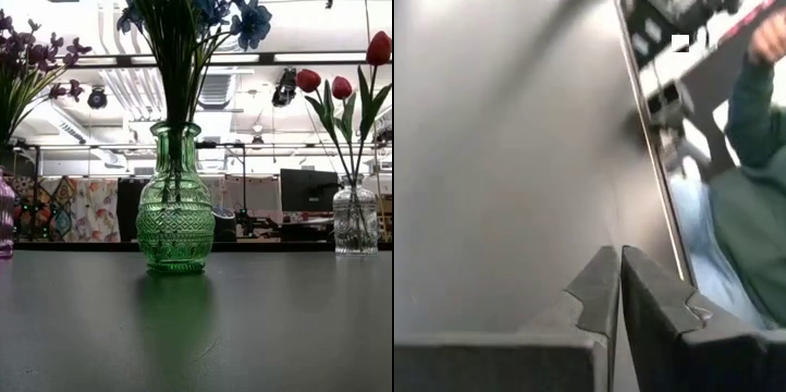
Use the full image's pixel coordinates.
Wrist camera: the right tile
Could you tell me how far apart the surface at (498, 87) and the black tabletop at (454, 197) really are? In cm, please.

~10.9 centimetres

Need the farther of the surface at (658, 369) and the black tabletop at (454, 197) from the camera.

It would be the black tabletop at (454, 197).

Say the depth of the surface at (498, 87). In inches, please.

Maybe 10.3 inches.

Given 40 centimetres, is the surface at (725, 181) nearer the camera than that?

No.

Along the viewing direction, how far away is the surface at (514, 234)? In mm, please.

Close to 207 millimetres.

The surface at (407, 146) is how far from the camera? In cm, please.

I'd say 18.6 centimetres.

